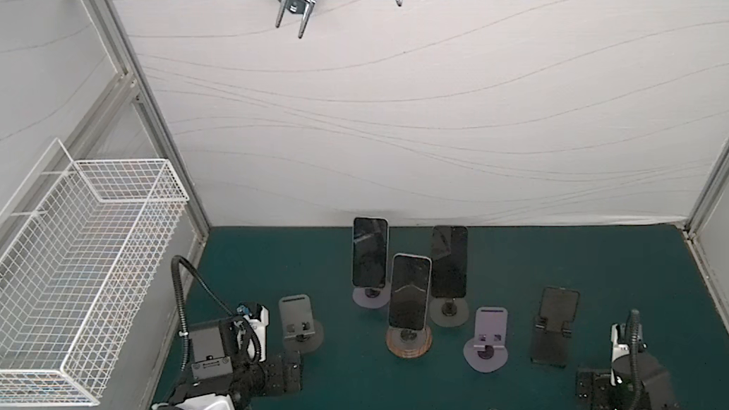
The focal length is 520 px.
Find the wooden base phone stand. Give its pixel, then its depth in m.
(406, 343), 1.038 m
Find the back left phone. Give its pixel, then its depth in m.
(370, 259), 1.045 m
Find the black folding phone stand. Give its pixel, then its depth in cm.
(552, 329), 100.1 cm
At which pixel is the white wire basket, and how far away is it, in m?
(48, 302), 0.703 m
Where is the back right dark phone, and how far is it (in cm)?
(449, 248), 100.8 cm
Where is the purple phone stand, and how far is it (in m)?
(487, 351), 1.011 m
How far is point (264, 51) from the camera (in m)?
0.940
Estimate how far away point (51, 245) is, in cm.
73.0
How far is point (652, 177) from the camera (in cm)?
118.0
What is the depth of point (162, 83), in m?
0.985
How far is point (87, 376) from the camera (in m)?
0.590
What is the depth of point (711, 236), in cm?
125.3
